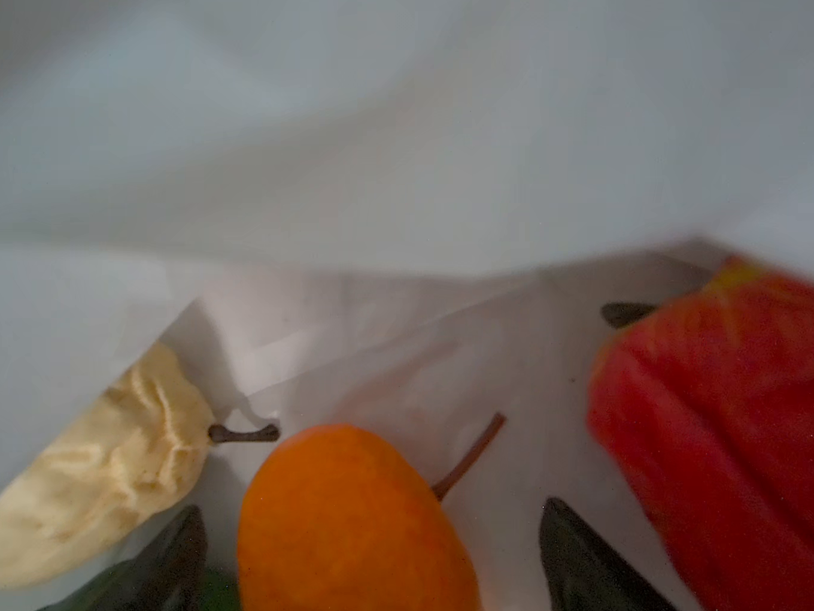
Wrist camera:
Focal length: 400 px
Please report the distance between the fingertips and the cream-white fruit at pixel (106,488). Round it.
0.07 m
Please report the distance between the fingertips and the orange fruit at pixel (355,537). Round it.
0.02 m
